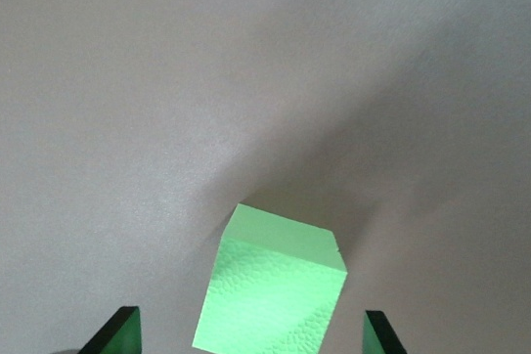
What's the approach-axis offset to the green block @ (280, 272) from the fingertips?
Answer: 1.5 cm
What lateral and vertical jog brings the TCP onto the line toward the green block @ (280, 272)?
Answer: 1.2 cm to the right, then 2.1 cm up
